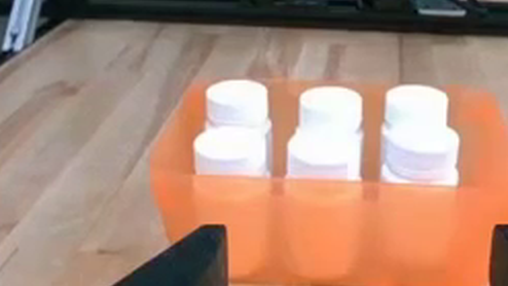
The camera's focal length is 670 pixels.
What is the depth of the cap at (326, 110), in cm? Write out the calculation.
True size: about 3.2 cm
Opposite edges: (299, 110), (360, 110)
Apparent size = 360 - 299 = 61 px
Depth = focal length * true size / apparent size = 670 * 3.2 / 61 = 35.1 cm
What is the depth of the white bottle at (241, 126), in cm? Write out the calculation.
True size: about 3.3 cm
Opposite edges: (206, 126), (270, 126)
Apparent size = 270 - 206 = 64 px
Depth = focal length * true size / apparent size = 670 * 3.3 / 64 = 34.5 cm
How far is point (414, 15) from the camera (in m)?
0.718
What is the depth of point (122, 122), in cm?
51.8
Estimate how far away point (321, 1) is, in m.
0.766
